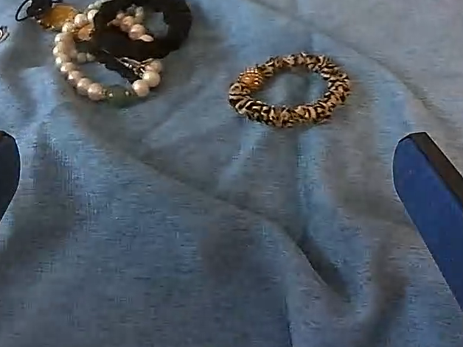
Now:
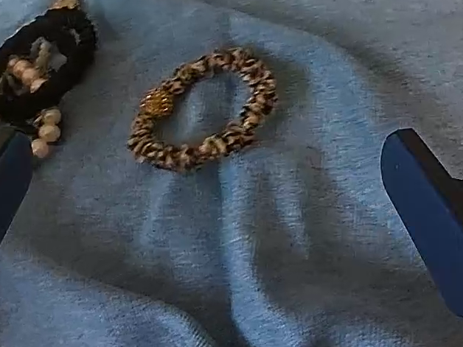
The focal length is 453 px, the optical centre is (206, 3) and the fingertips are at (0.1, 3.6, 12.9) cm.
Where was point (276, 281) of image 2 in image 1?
[346, 212]
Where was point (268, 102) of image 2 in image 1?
[345, 93]
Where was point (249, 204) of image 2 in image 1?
[325, 158]
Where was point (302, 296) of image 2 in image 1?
[367, 224]
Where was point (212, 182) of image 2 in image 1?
[292, 140]
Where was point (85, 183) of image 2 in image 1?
[180, 123]
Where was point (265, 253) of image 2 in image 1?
[338, 192]
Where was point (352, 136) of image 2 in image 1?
[397, 131]
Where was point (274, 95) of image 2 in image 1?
[349, 90]
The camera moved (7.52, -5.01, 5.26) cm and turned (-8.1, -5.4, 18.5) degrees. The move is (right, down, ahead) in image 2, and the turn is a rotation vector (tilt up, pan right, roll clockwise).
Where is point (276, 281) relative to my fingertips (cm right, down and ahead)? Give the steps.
Same point in image 1: (346, 212)
Lens distortion: too large to triangulate
Estimated depth ≈ 12.1 cm
Right of the camera ≈ 2.2 cm
Down from the camera ≈ 8.7 cm
From the fingertips = (right, down, depth) - fingertips = (2.2, 8.7, 12.1) - (0.1, 3.6, 12.9) = (2.1, 5.1, -0.8) cm
If I closed now, would that point be between the fingertips? no
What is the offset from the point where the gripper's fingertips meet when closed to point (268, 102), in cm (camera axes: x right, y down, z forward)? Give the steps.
Same point in image 1: (345, 93)
Lens distortion: small
Corrected for the turn = (345, 93) rotated by (8.1, 5.4, -18.5) degrees = (403, -26)
Parallax in x = 403 - 268 = 135 px
Pixels from centre = 403 - 206 = 197 px
Depth = (focal length * move right - pixels from centre * move ahead) / parallax = (453 * 7.52 - 197 * 5.26) / 135 = (3406.56 - 1036.22) / 135 = 2370.34 / 135 = 17.6 cm
Right of the camera = (x - centre x) * depth / focal length = (268 - 206) * 17.6 / 453 = 2.4 cm
Down from the camera = (y - centre y) * depth / focal length = (102 - 3) * 17.6 / 453 = 3.8 cm
From the fingertips = (right, down, depth) - fingertips = (2.4, 3.8, 17.6) - (0.1, 3.6, 12.9) = (2.3, 0.2, 4.7) cm
If I closed now, would that point be between the fingertips? no
